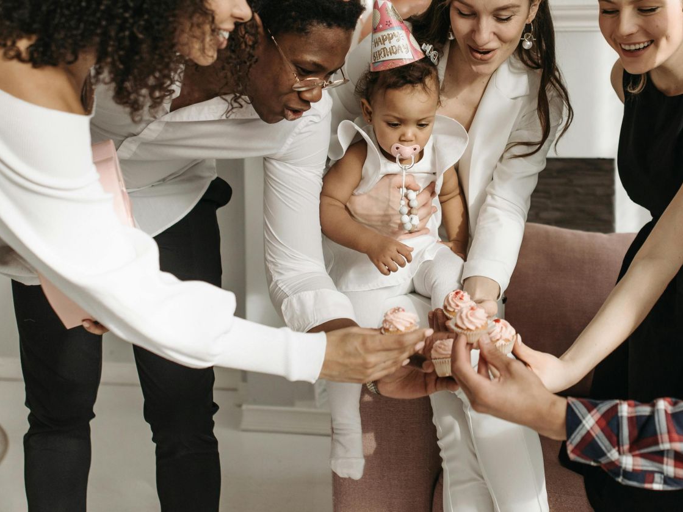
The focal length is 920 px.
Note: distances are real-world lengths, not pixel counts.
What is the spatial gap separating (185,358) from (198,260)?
25.1 inches

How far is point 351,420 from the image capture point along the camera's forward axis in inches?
80.6

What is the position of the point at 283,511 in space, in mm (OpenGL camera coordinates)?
(-175, -778, -2823)

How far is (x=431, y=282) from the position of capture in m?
1.98

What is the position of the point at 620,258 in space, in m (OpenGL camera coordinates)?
(0.72, -0.01, -2.30)

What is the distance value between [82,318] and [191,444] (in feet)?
2.03

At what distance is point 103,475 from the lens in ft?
10.1

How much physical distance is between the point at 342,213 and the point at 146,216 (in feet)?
1.36

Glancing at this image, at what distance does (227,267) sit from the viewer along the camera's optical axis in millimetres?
3595

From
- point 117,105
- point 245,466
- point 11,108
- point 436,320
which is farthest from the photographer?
point 245,466

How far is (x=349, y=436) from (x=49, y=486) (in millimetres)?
625

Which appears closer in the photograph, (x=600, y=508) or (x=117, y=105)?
(x=117, y=105)

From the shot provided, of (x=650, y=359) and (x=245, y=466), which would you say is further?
(x=245, y=466)

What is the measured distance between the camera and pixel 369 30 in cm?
210

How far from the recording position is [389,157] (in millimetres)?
2030

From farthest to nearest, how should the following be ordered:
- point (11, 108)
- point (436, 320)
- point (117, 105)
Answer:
point (436, 320), point (117, 105), point (11, 108)

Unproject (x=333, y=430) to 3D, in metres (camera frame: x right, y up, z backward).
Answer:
(-0.02, -0.40, -2.09)

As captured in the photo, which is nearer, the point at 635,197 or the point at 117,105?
the point at 117,105

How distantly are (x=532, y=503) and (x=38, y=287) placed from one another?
106 cm

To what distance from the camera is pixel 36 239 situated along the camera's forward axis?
3.95 feet

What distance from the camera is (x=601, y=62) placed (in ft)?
11.4

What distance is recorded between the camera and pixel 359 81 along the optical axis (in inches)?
80.3

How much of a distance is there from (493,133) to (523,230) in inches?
11.9
